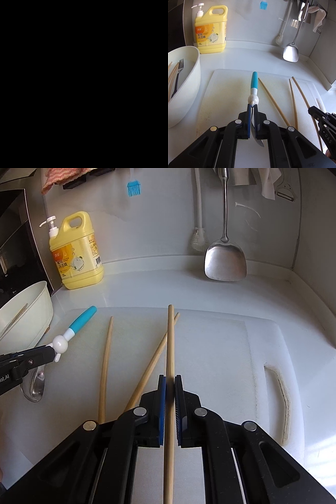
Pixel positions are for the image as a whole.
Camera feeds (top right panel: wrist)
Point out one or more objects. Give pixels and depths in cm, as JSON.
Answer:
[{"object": "steel spatula", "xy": [290, 51], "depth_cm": 33.3}, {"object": "spoon", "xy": [254, 82], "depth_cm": 15.7}, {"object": "white brush", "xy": [279, 38], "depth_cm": 34.5}, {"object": "yellow dish soap bottle", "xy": [212, 30], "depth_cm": 23.0}, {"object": "white cutting board", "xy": [229, 88], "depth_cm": 19.0}, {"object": "white bowl", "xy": [187, 82], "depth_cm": 10.6}]

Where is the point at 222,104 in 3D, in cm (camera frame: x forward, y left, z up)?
(15.8, 6.3, -4.4)

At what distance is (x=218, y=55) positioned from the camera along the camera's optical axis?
0.306 m

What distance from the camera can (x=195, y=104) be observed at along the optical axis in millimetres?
150

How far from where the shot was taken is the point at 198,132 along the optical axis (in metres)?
0.106

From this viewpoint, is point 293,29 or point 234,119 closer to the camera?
point 234,119

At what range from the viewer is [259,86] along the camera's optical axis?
209 millimetres

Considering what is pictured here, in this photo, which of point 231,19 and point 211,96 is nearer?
point 211,96

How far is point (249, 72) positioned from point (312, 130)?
0.841 feet

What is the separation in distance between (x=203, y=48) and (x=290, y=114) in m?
0.399

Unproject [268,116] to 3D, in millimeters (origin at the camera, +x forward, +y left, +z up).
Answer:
(157, -36, -68)

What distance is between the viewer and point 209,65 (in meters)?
0.250

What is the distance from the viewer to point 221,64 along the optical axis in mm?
262

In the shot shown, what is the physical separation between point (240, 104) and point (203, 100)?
0.287 feet

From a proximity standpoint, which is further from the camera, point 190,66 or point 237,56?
point 237,56

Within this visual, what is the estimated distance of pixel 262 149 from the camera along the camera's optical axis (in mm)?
109

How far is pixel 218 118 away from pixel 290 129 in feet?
0.431

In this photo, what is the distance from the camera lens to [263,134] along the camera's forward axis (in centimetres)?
6.2
